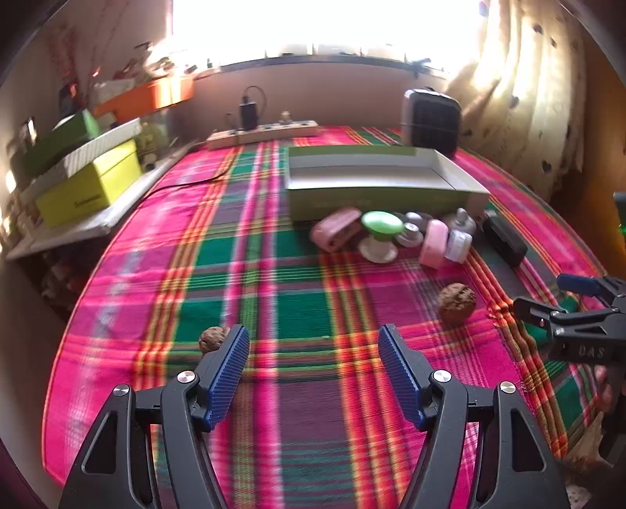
Tell me the distance from the camera to the point at (123, 319).
A: 28.6 cm B: 15.4 cm

B: 15.4 cm

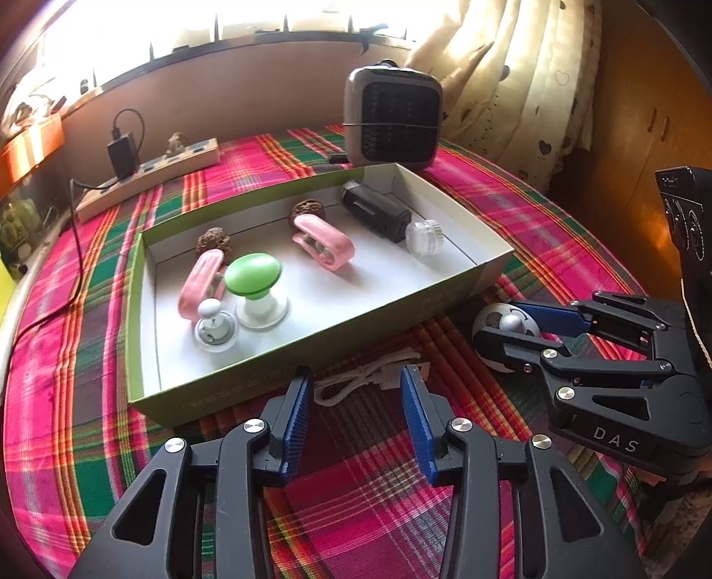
Tell me the distance from the camera to the point at (416, 285).
A: 4.6 cm B: 18.4 cm C: 9.2 cm D: 2.3 cm

B: 18.4 cm

